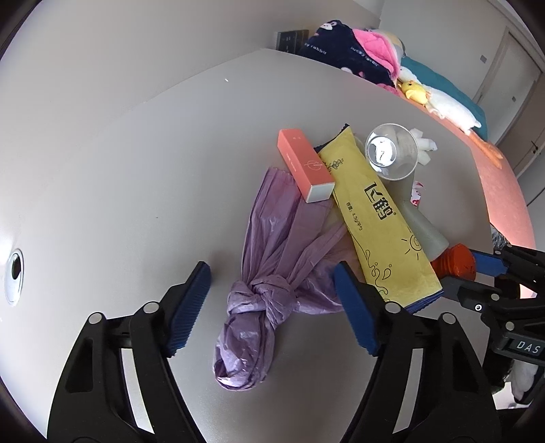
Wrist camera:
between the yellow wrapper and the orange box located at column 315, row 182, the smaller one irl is the orange box.
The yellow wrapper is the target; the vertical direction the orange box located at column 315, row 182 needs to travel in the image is down.
